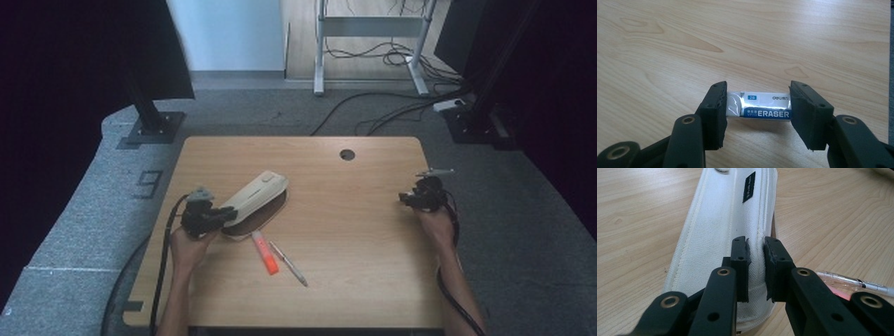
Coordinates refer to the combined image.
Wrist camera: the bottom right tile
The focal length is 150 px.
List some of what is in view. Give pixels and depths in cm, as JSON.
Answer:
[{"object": "white pencil case", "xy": [730, 220], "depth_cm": 19.6}]

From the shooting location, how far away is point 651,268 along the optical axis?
6.32 inches

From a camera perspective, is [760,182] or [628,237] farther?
[628,237]

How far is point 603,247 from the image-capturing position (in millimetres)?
162

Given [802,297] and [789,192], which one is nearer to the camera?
[802,297]

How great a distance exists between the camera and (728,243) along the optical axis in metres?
0.18

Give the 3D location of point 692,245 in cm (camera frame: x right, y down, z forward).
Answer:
(-6.1, -0.8, 17.6)

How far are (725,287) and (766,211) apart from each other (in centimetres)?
8.7

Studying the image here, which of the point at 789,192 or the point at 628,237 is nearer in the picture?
the point at 628,237

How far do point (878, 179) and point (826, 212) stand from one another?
0.24m

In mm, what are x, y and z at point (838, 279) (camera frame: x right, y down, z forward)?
(116, 34, 190)

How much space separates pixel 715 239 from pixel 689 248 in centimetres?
3.1

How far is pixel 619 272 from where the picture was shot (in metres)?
0.15

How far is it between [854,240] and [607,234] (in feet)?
1.11

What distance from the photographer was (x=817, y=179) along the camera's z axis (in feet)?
1.05

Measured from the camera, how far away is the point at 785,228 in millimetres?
228

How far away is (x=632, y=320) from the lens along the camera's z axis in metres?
0.13

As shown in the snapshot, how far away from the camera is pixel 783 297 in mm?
86
